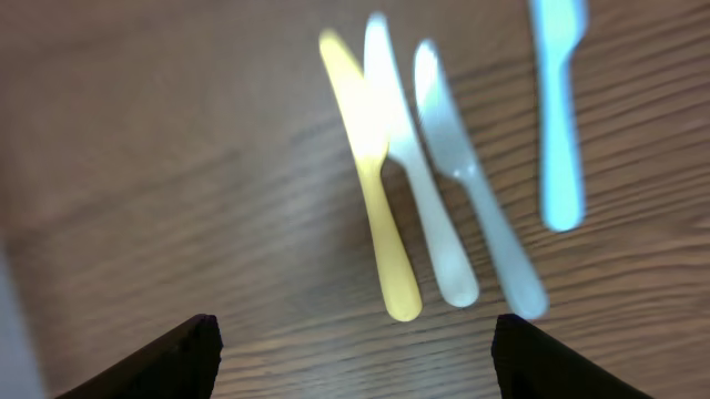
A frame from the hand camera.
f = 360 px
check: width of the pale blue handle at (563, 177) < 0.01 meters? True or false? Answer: false
